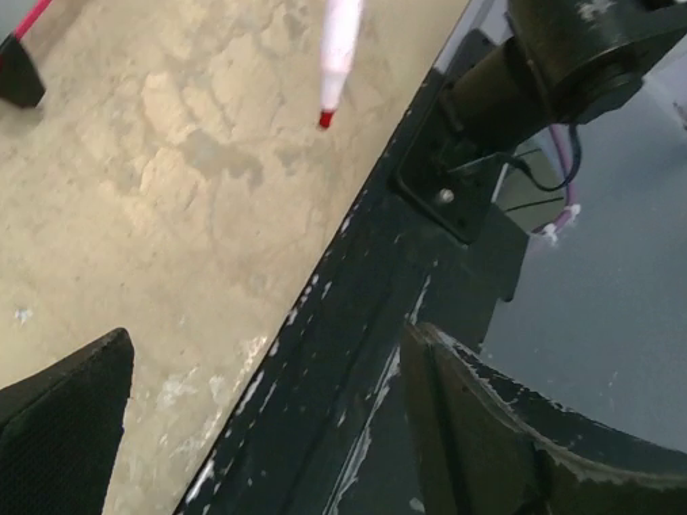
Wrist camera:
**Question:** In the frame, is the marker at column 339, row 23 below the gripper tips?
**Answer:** no

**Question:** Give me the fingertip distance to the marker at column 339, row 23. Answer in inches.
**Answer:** 3.0

